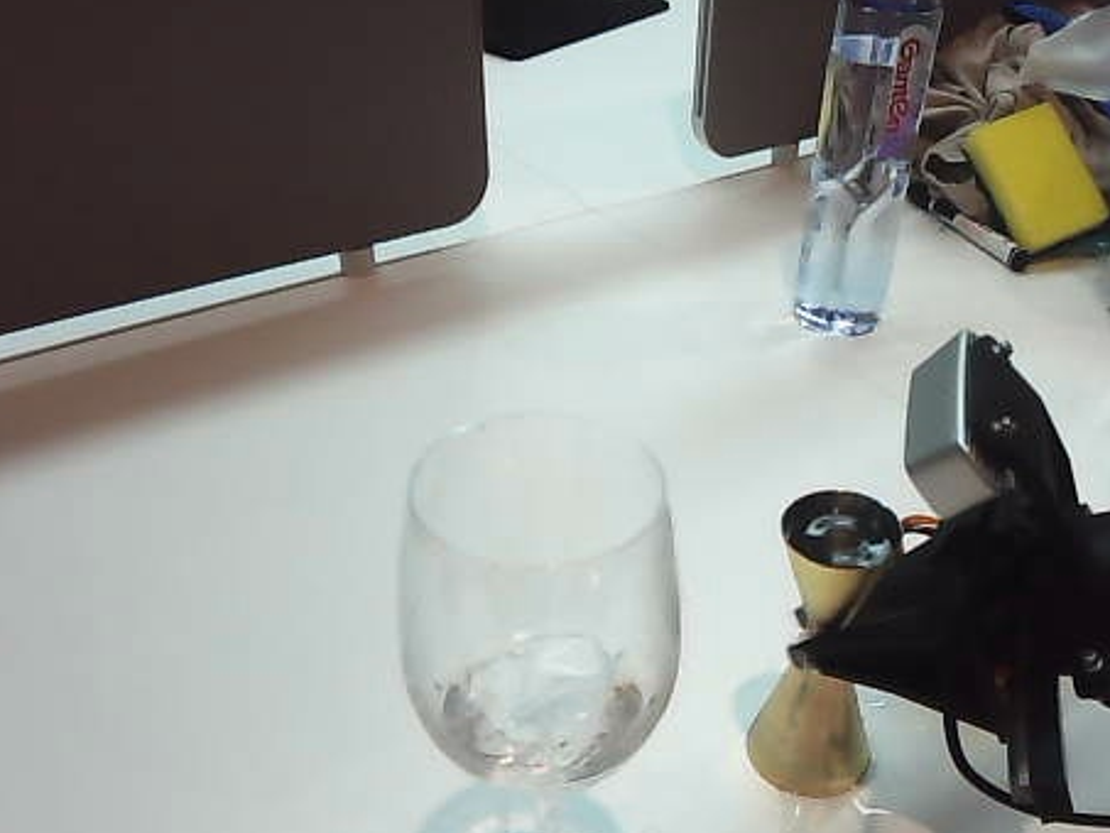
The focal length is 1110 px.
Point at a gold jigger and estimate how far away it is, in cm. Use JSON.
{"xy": [809, 750], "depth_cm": 44.9}
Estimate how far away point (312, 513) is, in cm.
57.5
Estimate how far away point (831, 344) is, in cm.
74.7
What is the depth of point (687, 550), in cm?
57.3
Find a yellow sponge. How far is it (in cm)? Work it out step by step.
Location: (1032, 170)
Endpoints: (1006, 119), (1066, 239)
Size in the image = sqrt((1066 - 1006)^2 + (239 - 119)^2) = 134 px
Actual size: about 10.2 cm
Distance = focal length * actual size / size in the image = 1110 * 10.2 / 134 = 84.5 cm
